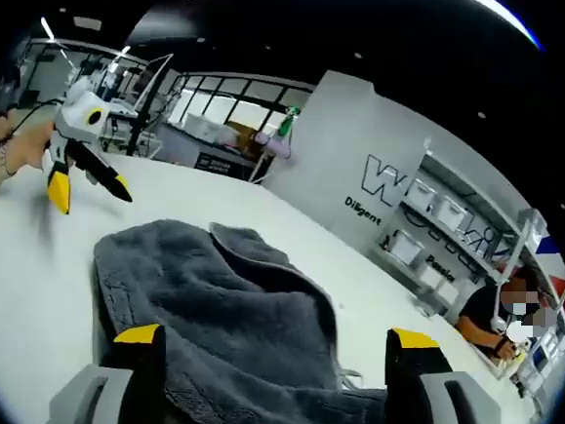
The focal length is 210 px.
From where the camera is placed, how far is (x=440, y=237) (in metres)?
1.95

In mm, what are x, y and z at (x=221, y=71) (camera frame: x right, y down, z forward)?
(-1476, -3629, 4193)

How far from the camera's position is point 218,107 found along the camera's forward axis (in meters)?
4.18

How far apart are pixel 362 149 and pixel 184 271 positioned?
2653 millimetres

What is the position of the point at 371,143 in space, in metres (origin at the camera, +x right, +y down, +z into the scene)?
(1.139, -0.900, 2.385)

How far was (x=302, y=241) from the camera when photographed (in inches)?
24.22

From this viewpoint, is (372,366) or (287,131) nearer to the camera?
(372,366)

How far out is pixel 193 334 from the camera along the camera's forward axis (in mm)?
155

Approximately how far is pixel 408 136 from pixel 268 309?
109.89 inches

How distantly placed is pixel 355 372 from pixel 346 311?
0.15 meters

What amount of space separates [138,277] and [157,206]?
21.5 cm

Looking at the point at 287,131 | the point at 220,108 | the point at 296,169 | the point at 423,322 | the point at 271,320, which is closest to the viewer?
the point at 271,320

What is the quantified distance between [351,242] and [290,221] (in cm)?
193.9

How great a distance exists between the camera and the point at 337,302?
36.5 centimetres

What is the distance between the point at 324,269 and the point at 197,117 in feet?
7.24

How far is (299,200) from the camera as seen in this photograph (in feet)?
8.88

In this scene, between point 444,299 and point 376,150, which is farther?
point 376,150

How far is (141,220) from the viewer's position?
0.912 feet

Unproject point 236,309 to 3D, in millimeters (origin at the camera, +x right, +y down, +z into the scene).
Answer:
(-46, 97, 186)

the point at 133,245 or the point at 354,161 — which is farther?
the point at 354,161

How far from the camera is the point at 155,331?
0.258ft

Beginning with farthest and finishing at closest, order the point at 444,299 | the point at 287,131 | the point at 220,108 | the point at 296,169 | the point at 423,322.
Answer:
the point at 220,108 > the point at 296,169 > the point at 287,131 > the point at 444,299 > the point at 423,322

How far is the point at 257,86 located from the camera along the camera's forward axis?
3.76 m
